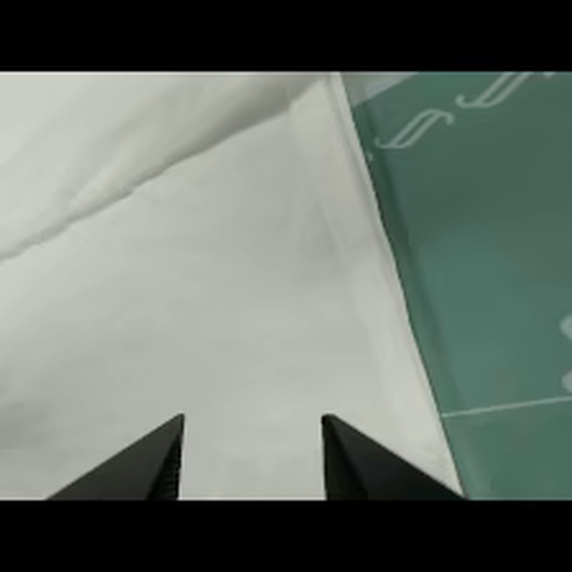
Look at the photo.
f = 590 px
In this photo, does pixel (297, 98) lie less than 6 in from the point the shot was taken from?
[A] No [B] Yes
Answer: A
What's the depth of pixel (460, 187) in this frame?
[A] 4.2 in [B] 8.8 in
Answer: B
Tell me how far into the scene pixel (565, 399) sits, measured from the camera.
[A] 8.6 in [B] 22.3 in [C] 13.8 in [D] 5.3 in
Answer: A
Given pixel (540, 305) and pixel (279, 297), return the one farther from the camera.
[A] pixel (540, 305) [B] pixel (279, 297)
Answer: B
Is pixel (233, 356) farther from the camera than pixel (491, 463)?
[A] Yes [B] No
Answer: A
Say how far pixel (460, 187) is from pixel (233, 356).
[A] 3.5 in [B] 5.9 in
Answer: B
